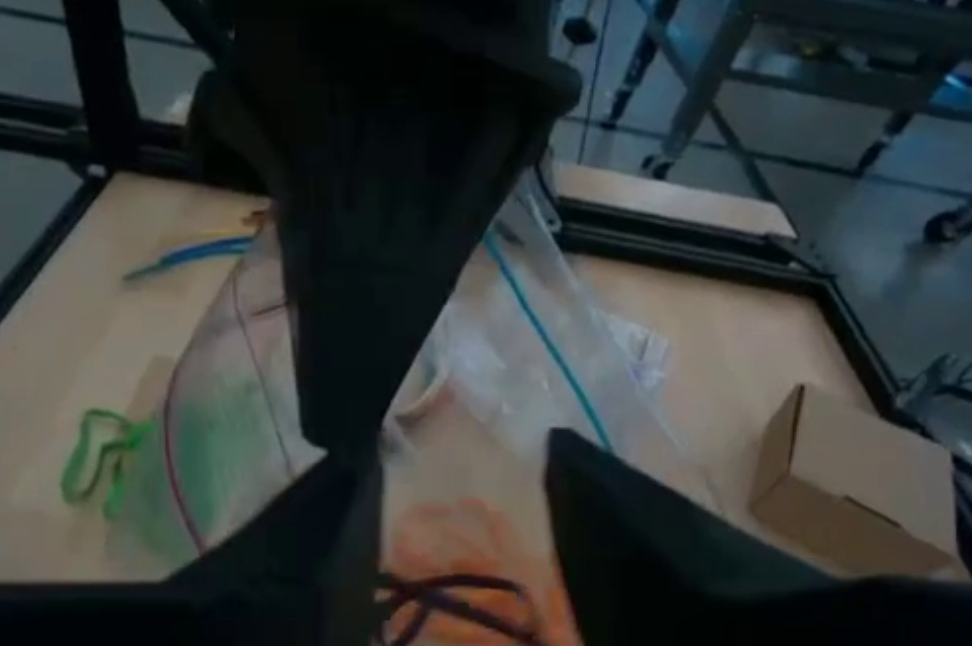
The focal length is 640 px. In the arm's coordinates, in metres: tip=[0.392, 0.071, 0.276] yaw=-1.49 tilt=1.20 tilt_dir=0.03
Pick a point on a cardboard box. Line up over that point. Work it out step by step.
Cardboard box: pixel (852, 493)
Where the gripper would land: below the picture
Gap right in the picture: about 0.323 m
Gap up in the picture: about 0.178 m
Picture right, in the arm's axes = (cos(yaw), sin(yaw)) = (cos(-1.49), sin(-1.49)) = (0.081, -0.997)
Picture up, in the arm's axes = (-sin(yaw), cos(yaw)) = (0.997, 0.081)
Move = gap right * picture right + gap up * picture up = 0.323 * (0.081, -0.997) + 0.178 * (0.997, 0.081) = (0.204, -0.308) m
New position = tip + move = (0.392, 0.071) + (0.204, -0.308) = (0.596, -0.237) m
Length of the move = sqrt(0.204^2 + (-0.308)^2) = 0.369 m
Already lined up (within 0.02 m)? 0.369 >= 0.02, so no
